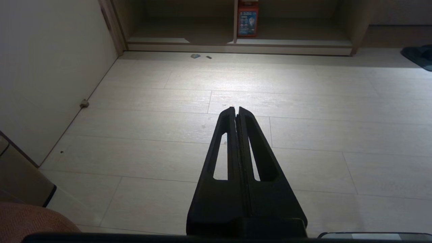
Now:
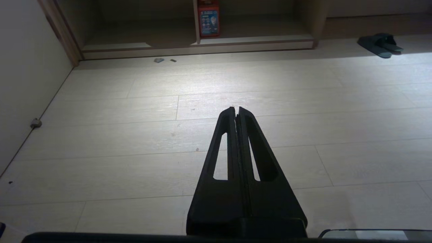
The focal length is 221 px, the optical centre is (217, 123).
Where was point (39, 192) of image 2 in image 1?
[84, 163]
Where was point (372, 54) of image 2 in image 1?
[417, 66]
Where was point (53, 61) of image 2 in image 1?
[102, 50]
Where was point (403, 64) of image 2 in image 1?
out of view
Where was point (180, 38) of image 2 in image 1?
[218, 36]
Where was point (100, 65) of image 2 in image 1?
[142, 57]
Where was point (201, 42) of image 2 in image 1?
[237, 42]
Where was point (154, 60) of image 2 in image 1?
[191, 55]
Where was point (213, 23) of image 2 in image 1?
[251, 24]
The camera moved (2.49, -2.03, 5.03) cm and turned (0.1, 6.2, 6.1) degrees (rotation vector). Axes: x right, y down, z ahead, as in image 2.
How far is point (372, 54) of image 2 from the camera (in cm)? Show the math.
In image 1: (417, 66)
Lens distortion: small
With the camera's turn undone = (417, 66) rotated by (-0.1, -6.2, -6.1) degrees = (371, 53)
Parallax in x = 371 - 372 = -1 px, too small to triangulate
Depth: about 146.3 cm
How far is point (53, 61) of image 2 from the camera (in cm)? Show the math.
In image 1: (102, 50)
Lens distortion: small
With the camera's turn undone = (102, 50) rotated by (-0.1, -6.2, -6.1) degrees = (62, 60)
Parallax in x = 62 - 53 = 9 px, too small to triangulate
Depth: about 122.5 cm
